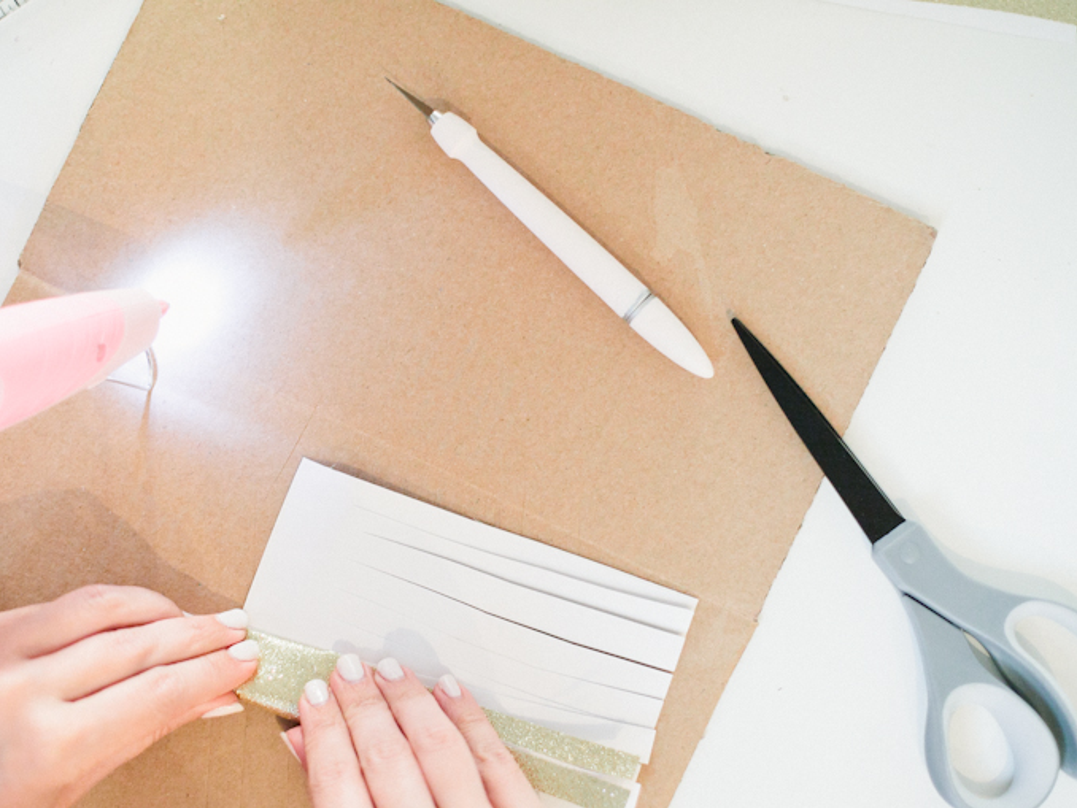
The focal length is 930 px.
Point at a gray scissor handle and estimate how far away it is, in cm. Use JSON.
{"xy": [1023, 657], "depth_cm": 34.0}
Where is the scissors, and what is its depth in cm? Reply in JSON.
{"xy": [993, 683], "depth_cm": 34.4}
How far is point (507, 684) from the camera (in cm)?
35.6
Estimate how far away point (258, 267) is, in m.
0.365
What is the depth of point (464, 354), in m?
0.363
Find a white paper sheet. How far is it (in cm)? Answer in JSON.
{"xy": [470, 610], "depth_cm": 35.7}
